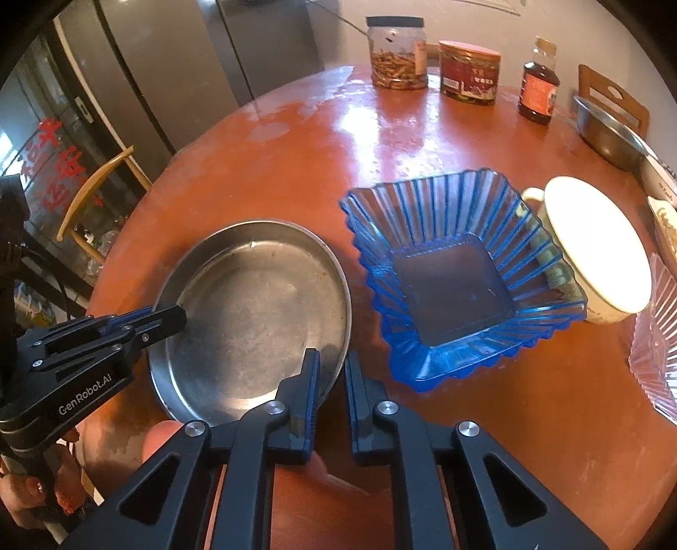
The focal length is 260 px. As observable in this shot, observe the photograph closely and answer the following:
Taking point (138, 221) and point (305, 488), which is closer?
point (305, 488)

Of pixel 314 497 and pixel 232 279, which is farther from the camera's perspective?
pixel 232 279

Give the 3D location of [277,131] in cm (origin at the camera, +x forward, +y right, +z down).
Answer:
(29.2, -7.4, -20.8)

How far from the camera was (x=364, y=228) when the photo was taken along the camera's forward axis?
0.475ft

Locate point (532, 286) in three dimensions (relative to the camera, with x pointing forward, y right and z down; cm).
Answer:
(12.7, 12.2, -0.2)

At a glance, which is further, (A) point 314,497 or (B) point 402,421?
(A) point 314,497

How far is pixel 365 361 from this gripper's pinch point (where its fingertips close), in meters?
0.020

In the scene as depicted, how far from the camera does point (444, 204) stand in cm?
15.4

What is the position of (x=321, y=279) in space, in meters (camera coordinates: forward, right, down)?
(0.152, -0.007, -0.006)

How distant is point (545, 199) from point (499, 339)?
9.5cm

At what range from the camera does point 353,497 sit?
105 mm

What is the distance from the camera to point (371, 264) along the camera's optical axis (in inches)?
5.21

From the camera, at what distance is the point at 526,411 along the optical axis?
10.8cm

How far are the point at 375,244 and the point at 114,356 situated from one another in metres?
0.154

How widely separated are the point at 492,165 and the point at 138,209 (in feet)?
1.426

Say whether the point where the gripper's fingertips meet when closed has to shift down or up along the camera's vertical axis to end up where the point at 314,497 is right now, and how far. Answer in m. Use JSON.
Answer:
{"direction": "down", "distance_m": 0.075}

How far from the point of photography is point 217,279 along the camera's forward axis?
0.559 feet

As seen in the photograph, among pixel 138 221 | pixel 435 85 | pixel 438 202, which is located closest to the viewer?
pixel 438 202

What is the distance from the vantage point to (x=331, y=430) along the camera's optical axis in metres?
0.125

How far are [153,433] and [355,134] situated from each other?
32.1 centimetres

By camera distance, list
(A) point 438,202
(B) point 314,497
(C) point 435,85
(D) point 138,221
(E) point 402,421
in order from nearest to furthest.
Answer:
(E) point 402,421 → (B) point 314,497 → (A) point 438,202 → (D) point 138,221 → (C) point 435,85

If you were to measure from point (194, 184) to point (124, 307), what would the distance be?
165 millimetres

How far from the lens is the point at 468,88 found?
26.2 centimetres

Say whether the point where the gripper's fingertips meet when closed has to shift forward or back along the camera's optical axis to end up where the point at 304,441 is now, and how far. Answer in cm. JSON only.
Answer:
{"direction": "back", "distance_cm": 6.1}

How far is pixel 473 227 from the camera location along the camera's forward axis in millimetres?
163

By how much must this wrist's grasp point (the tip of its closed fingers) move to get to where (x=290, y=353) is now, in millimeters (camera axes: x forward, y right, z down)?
(12, -25, -1)

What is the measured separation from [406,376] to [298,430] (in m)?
0.044
